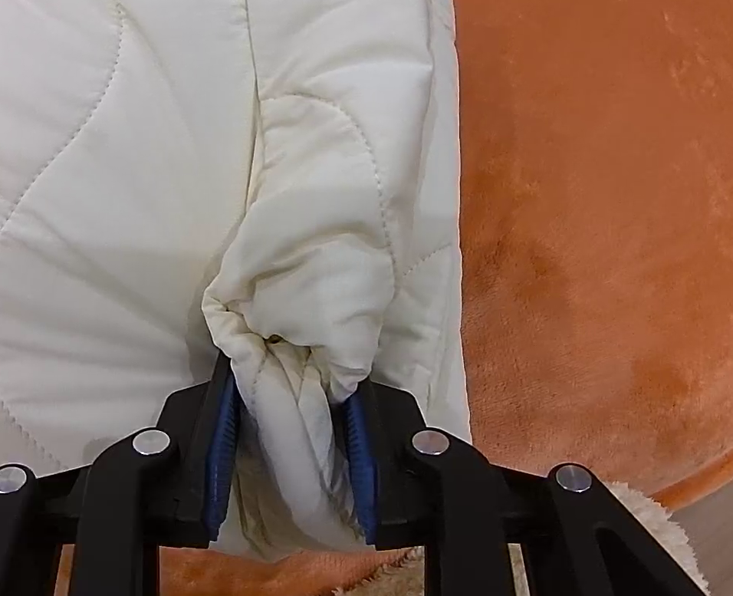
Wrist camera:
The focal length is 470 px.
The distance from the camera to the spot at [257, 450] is 10 centimetres.
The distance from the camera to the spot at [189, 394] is 9 centimetres.
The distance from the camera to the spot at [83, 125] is 9 centimetres.
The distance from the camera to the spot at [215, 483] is 7 centimetres.
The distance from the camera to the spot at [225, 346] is 10 centimetres.
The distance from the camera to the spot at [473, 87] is 23 centimetres.
